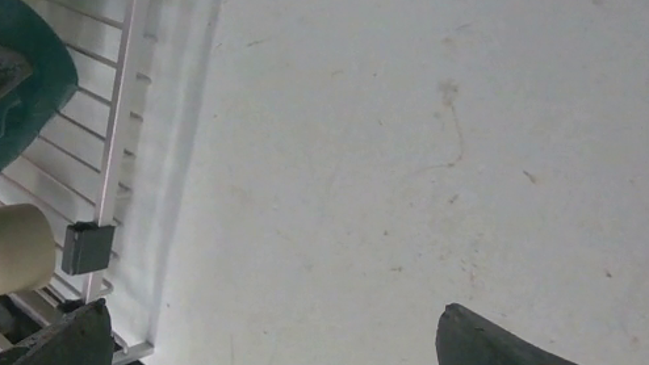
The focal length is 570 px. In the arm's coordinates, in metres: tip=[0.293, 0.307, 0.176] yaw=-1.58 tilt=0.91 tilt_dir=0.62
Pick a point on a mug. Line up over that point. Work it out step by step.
Mug: pixel (1, 240)
Going straight down, the gripper lands at: (477, 230)
Error right in the image ≈ -0.295 m
Error up in the image ≈ -0.027 m
Image right, in the arm's axes = (cos(yaw), sin(yaw)) = (cos(-1.58), sin(-1.58)) = (-0.009, -1.000)
Image up, in the arm's axes = (-sin(yaw), cos(yaw)) = (1.000, -0.009)
Move = error right × image right + error up × image up = -0.295 × (-0.009, -1.000) + (-0.027) × (1.000, -0.009) = (-0.024, 0.295) m
Target = tip + move = (0.293, 0.307) + (-0.024, 0.295) = (0.269, 0.602) m
Length of the move = √((-0.024)² + 0.295²) = 0.296 m
Lined up before moving (within 0.02 m)? 0.296 ≥ 0.02, so no
